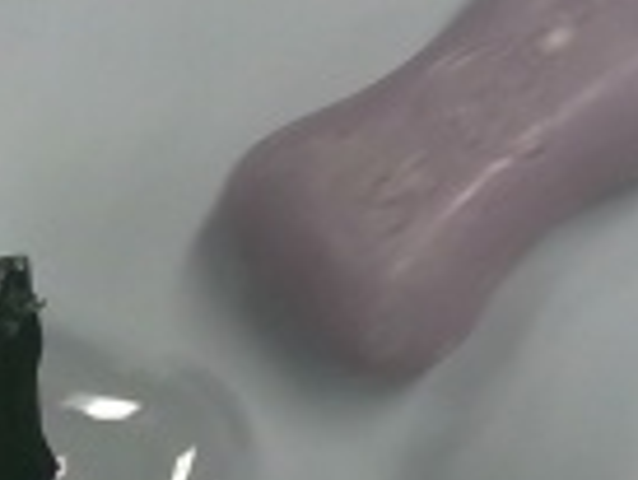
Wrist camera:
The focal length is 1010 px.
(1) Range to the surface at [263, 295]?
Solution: 19.3cm
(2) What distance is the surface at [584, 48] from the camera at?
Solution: 17.8cm
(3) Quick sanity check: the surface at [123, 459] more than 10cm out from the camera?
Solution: Yep
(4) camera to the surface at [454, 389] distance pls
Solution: 18.3cm
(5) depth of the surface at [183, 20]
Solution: 22.1cm
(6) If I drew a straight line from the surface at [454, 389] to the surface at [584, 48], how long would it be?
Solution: 6.4cm
